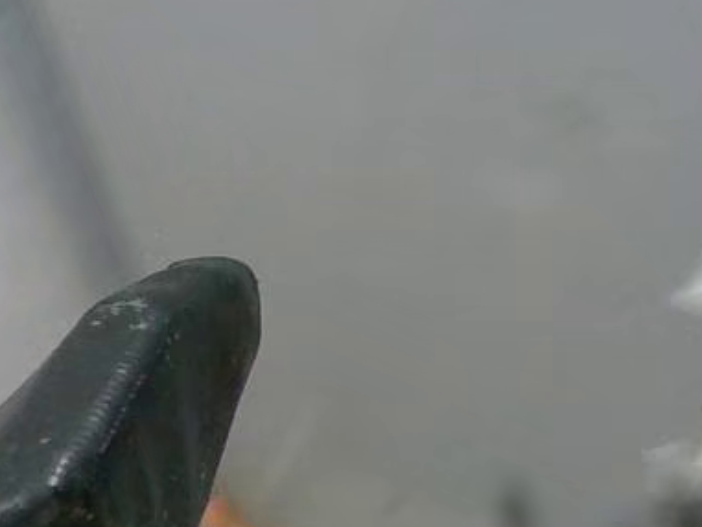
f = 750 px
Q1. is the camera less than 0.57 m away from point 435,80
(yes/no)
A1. yes

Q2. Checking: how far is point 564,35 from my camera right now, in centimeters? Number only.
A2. 28.0

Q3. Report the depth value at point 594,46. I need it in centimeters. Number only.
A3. 27.6

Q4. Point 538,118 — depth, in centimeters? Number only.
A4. 30.9

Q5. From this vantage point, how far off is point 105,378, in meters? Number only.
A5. 0.068

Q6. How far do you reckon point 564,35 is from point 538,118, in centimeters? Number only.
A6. 4.0

